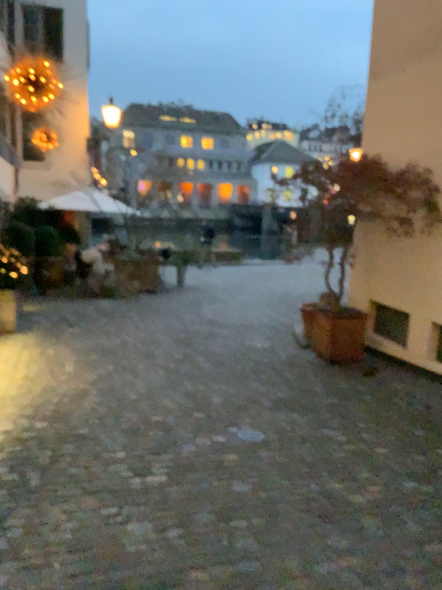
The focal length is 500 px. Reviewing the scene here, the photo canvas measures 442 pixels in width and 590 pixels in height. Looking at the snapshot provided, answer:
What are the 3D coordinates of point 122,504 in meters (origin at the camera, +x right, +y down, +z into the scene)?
(-0.49, 1.07, 2.46)

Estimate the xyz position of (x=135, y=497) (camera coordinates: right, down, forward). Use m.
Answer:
(-0.43, 1.07, 2.54)

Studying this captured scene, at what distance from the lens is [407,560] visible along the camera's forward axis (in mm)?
2160

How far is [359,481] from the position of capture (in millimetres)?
2850

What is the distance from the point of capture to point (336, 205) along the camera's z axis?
16.1ft

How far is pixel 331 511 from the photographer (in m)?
2.50

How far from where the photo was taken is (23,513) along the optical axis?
2344mm

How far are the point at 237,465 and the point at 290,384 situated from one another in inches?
72.0

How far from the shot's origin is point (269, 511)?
247cm

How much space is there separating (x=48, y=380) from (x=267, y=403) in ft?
6.34

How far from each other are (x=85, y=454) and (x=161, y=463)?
47 centimetres

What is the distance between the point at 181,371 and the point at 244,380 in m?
0.63

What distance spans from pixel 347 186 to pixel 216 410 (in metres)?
2.59

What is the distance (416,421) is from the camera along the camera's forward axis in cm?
389

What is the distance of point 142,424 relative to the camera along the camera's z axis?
3.55 meters

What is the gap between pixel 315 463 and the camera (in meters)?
3.06

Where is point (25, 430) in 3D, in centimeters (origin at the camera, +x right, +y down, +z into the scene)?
(-130, 95, 332)

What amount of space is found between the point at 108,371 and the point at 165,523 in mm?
2557
